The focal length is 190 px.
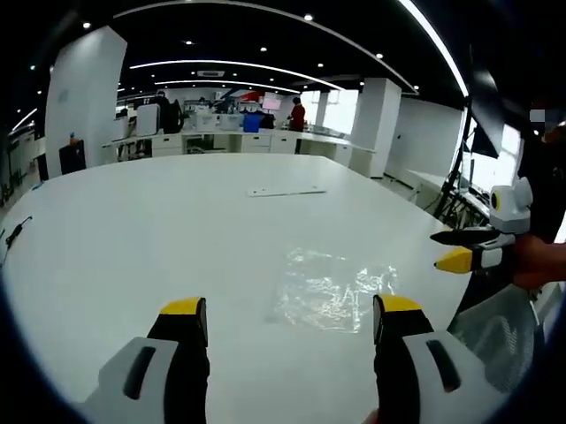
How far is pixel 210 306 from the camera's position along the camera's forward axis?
0.737 feet

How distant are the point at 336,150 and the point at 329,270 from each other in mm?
3201

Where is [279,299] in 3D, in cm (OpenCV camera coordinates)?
(-1.2, 13.0, 25.9)

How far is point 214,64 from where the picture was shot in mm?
4049

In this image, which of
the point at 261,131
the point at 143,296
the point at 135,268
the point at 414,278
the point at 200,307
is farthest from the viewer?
the point at 261,131

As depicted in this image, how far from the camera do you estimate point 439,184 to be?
1.847 metres

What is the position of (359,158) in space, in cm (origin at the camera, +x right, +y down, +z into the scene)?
(166.3, -125.8, 399.4)

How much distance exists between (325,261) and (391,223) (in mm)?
330

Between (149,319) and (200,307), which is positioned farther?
(149,319)

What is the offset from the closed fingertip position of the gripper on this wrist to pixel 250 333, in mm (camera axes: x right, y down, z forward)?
(-45, 105, 78)

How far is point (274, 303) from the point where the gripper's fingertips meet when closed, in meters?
0.153

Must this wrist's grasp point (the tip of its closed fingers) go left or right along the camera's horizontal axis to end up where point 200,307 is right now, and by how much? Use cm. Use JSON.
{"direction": "left", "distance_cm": 4.4}

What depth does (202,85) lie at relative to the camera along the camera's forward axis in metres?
5.055

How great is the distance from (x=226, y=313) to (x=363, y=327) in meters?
0.200

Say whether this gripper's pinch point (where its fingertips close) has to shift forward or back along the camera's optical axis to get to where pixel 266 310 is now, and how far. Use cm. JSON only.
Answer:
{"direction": "forward", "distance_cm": 11.4}

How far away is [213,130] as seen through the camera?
209.5cm

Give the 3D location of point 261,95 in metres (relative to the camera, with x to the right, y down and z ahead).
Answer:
(-0.968, -4.307, 5.883)

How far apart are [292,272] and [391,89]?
511.7 centimetres

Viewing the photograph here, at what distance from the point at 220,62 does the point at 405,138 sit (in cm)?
554.4

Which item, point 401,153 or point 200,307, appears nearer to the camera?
point 200,307

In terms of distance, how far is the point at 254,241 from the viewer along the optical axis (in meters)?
0.374

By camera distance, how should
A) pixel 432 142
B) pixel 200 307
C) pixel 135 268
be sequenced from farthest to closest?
pixel 432 142
pixel 135 268
pixel 200 307

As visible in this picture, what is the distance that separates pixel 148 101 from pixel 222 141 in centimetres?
246.4

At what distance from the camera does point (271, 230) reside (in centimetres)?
41.9

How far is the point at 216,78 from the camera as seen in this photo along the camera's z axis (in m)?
5.024

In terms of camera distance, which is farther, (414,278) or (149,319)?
(414,278)

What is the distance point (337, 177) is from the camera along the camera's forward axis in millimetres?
900
